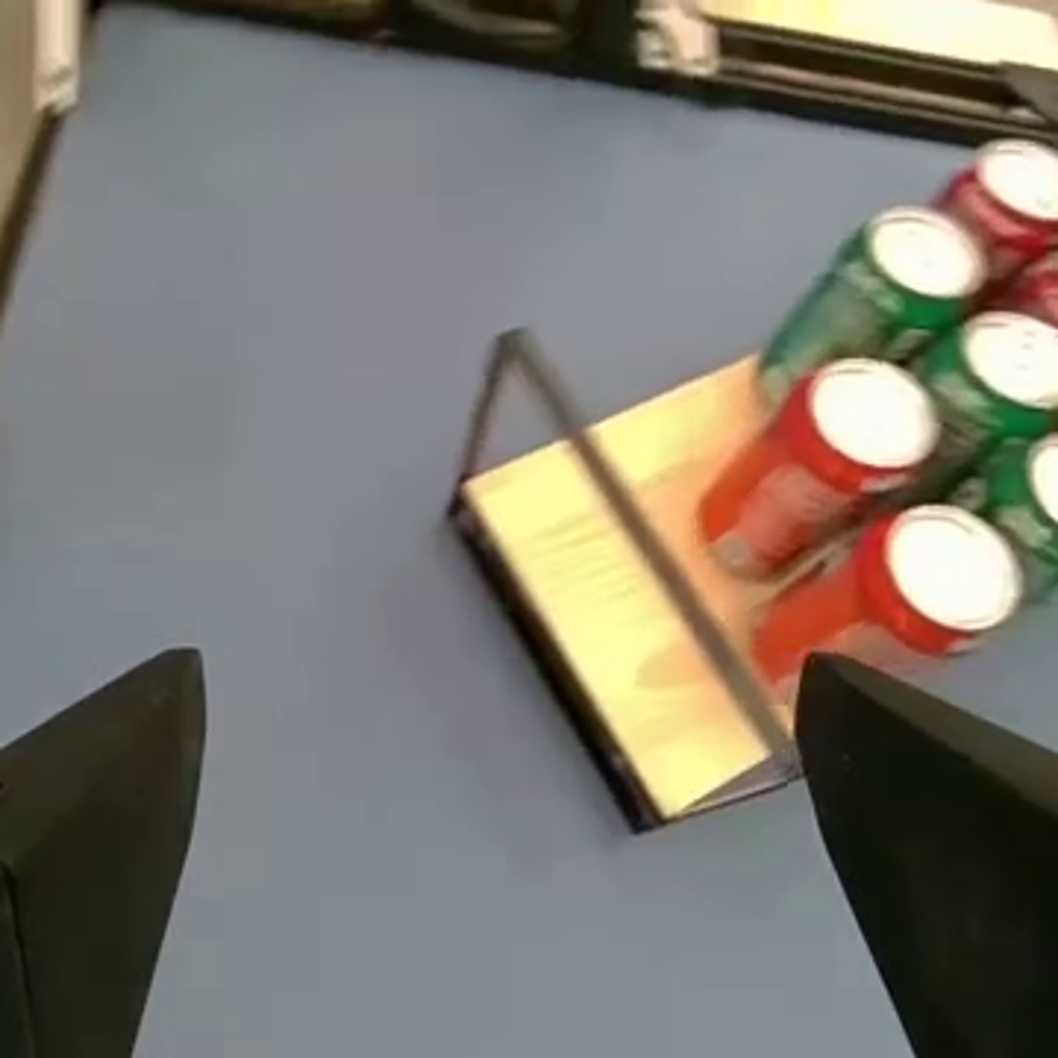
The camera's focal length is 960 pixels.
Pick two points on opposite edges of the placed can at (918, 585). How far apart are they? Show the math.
Physical size ≈ 12.6 cm
Opposite edges: (752, 635), (1014, 557)
Size in the image = √((1014 - 752)² + (635 - 557)²) = 273 px
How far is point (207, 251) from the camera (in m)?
0.600
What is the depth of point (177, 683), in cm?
9.3
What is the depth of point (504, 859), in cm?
47.1
